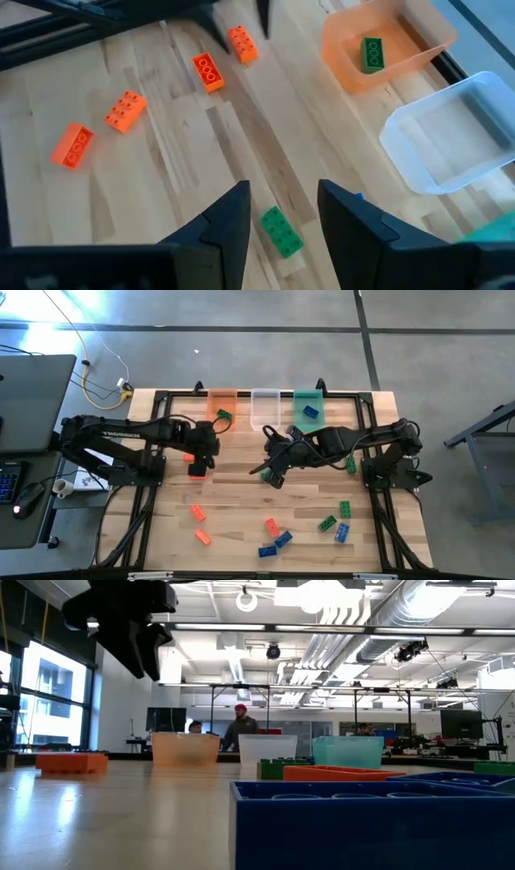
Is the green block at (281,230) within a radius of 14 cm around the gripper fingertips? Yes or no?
no
